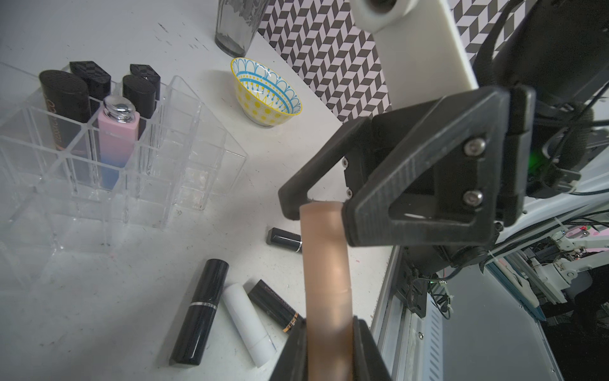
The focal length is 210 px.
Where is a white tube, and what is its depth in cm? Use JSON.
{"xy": [248, 323], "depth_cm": 18.6}
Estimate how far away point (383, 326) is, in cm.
29.8
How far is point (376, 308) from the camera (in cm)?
31.2
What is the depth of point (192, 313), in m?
0.168
